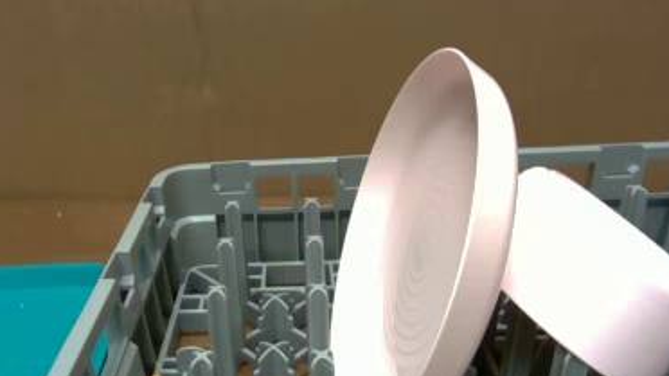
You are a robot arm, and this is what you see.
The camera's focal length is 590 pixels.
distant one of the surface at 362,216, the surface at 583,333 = the surface at 362,216
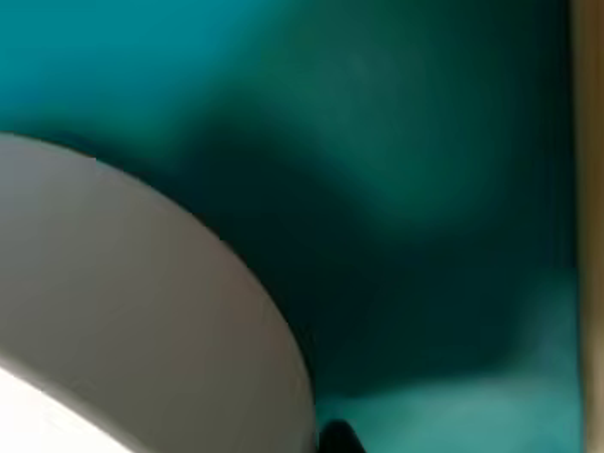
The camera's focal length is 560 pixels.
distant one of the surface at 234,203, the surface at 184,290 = the surface at 234,203
